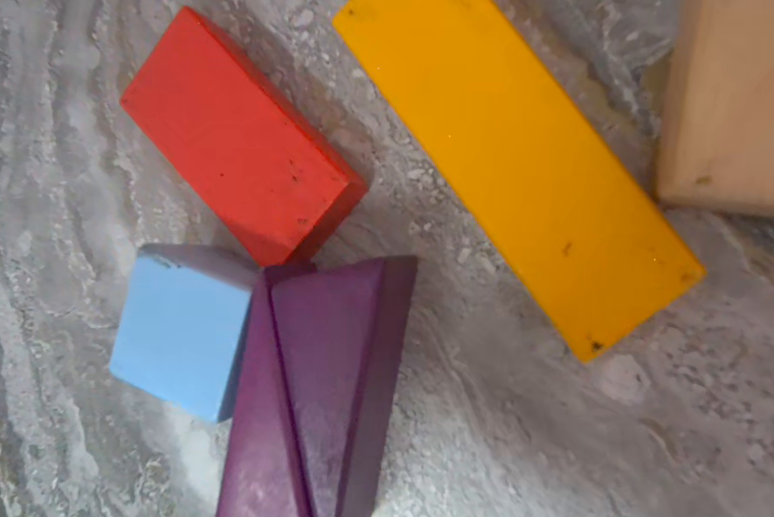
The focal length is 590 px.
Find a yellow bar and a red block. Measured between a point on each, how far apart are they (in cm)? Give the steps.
Yellow bar: pixel (589, 243), depth ≈ 11.9 cm
Red block: pixel (274, 181), depth ≈ 13.8 cm
Difference in the image plane ≈ 6.9 cm
Depth difference = 13.8 - 11.9 = 1.9 cm
Total distance = √(difference in the image plane² + depth difference²) = √(6.9² + 1.9²) = 7.2 cm
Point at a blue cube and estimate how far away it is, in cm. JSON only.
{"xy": [176, 356], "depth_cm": 13.2}
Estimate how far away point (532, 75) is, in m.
0.121
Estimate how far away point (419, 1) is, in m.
0.128
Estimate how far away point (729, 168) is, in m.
0.100
